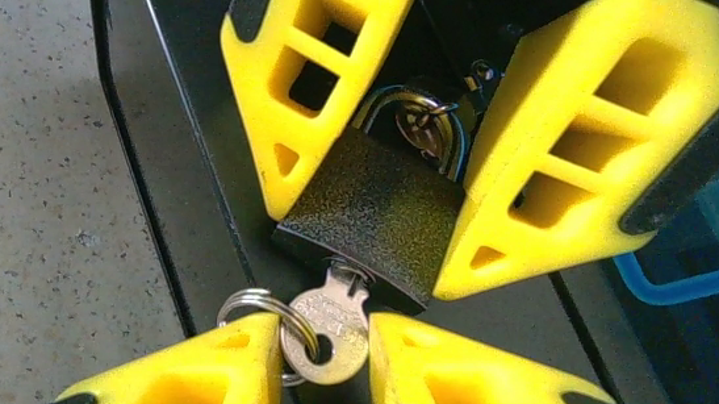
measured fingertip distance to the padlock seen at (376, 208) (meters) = 0.025
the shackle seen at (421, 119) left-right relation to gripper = right
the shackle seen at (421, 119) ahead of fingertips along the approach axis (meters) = 0.034
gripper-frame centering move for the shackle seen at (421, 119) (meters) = right: 0.021, up: 0.029
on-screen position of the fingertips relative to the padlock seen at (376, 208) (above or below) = below
